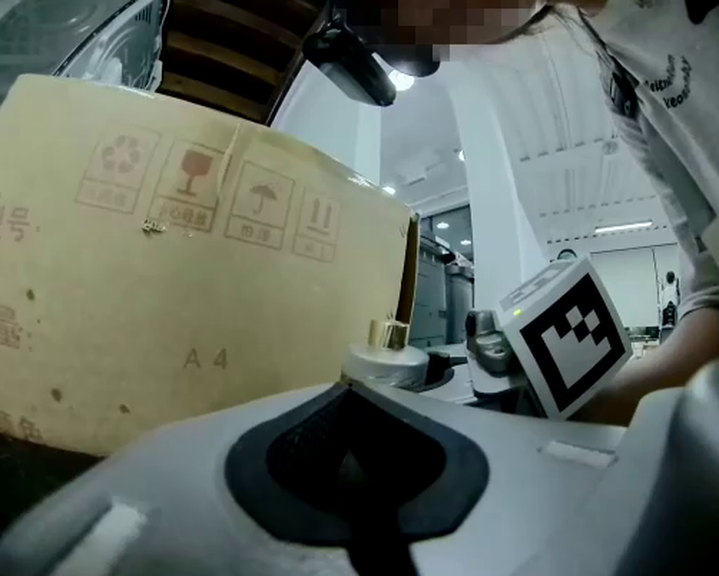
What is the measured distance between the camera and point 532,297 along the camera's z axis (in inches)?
4.05

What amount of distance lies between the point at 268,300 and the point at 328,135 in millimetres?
772

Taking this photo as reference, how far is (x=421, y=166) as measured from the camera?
5.73 meters

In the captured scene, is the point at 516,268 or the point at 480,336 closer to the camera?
the point at 480,336

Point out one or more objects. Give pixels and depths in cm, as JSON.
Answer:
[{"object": "bottle", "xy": [384, 358], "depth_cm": 14.2}, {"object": "big cardboard box", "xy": [168, 303], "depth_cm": 12.4}]

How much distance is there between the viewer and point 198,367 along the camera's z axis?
141mm

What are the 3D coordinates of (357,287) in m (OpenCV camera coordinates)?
(-0.002, -0.001, 0.251)

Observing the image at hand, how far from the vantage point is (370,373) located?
138 millimetres

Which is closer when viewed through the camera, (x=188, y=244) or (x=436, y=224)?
(x=188, y=244)

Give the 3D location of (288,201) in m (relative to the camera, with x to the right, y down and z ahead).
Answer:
(-0.064, -0.079, 0.181)

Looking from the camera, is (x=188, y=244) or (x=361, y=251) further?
(x=361, y=251)

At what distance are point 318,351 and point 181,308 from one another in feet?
0.45

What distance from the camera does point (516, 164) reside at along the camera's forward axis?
2.06 meters

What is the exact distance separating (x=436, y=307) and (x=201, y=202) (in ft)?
3.10

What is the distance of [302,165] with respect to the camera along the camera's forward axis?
18.6 centimetres

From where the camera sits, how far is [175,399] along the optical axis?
0.13m

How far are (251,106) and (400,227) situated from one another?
163.9 centimetres

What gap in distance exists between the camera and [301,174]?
0.19 metres
